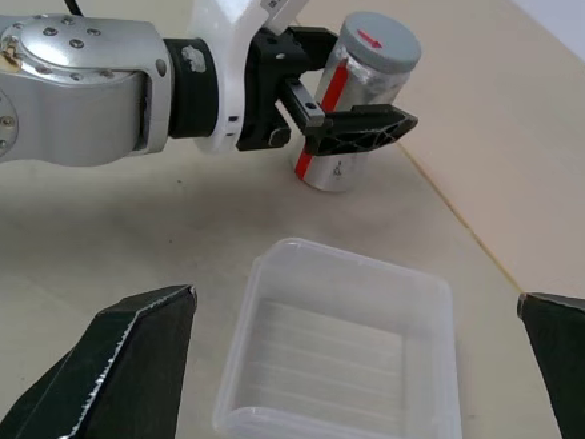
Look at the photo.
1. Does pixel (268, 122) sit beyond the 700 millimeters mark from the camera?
no
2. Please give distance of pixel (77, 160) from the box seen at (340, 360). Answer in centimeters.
Straight line: 16.8 centimeters.
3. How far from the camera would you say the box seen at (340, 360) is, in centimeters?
Looks like 28.8 centimeters.
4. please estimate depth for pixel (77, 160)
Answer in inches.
Depth: 9.6 inches.
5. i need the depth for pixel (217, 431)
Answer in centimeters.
The camera is 24.2 centimeters from pixel (217, 431).
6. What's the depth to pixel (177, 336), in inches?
It's 3.6 inches away.
